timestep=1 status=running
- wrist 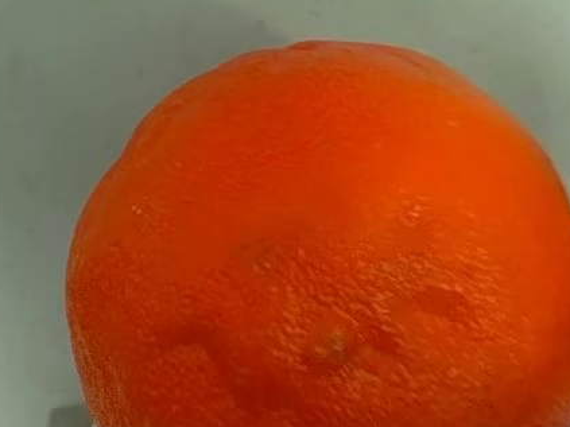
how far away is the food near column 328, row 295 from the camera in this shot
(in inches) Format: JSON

{"value_in": 3.7}

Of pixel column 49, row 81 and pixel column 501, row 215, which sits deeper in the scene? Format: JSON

{"value": "pixel column 49, row 81"}

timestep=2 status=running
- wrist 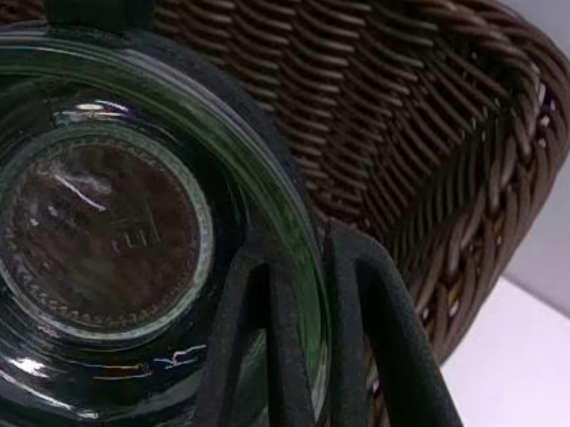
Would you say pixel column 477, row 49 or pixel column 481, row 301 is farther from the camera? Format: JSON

{"value": "pixel column 477, row 49"}

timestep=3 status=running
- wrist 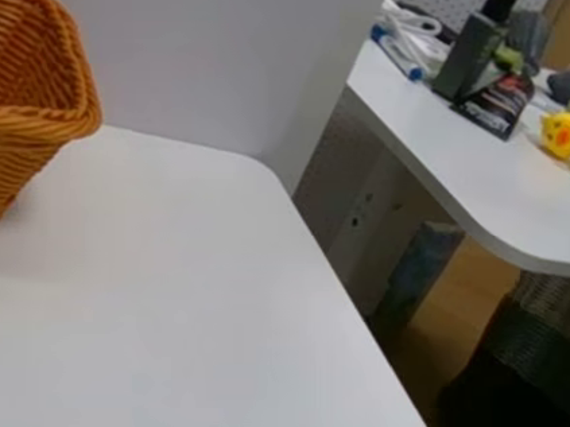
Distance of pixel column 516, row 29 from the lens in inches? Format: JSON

{"value_in": 46.2}

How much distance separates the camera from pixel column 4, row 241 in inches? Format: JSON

{"value_in": 18.5}

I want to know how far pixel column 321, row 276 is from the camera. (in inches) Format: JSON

{"value_in": 22.7}

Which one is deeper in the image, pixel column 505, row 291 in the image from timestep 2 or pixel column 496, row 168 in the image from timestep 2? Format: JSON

{"value": "pixel column 505, row 291 in the image from timestep 2"}

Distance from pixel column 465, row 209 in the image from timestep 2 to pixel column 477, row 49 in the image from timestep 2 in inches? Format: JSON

{"value_in": 2.4}

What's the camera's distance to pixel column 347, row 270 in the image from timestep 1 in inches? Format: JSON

{"value_in": 3.7}

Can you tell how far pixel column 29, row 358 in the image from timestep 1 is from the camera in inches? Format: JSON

{"value_in": 6.7}

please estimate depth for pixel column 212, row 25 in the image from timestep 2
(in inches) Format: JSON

{"value_in": 12.3}

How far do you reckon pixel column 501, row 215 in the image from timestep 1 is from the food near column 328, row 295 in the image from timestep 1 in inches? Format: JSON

{"value_in": 0.8}

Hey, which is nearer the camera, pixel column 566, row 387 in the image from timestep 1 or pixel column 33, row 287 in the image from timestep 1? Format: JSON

{"value": "pixel column 566, row 387 in the image from timestep 1"}

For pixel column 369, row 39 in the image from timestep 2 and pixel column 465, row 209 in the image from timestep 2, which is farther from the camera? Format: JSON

{"value": "pixel column 369, row 39 in the image from timestep 2"}

